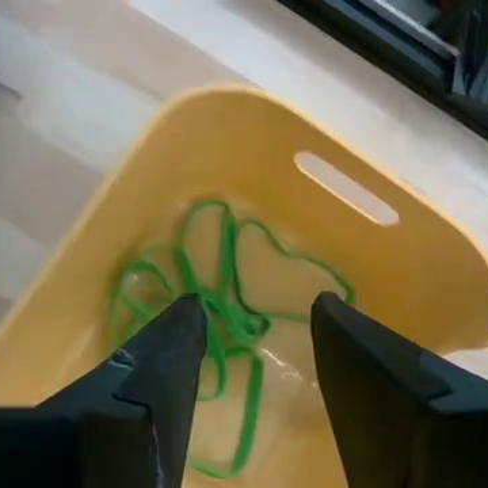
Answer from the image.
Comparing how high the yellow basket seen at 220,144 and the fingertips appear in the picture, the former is higher.
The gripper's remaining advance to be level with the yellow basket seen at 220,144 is 3.3 in.
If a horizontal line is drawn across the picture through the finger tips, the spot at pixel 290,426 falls below it.
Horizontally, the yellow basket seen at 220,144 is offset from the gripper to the left.
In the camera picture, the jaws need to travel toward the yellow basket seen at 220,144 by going up.
